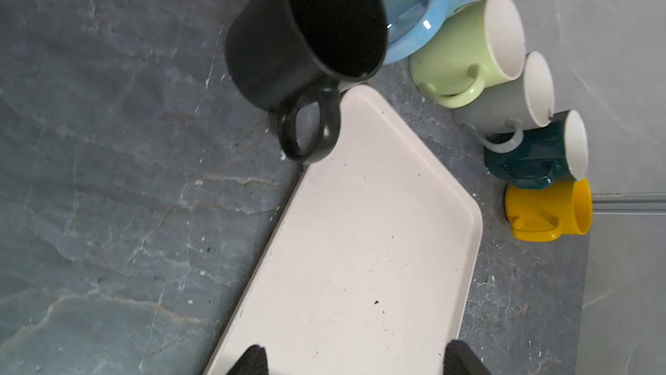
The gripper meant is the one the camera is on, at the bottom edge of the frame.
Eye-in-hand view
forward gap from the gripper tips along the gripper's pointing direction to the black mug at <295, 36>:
0.13 meters.
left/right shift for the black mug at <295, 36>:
0.03 meters left.
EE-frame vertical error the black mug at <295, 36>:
0.07 meters up.
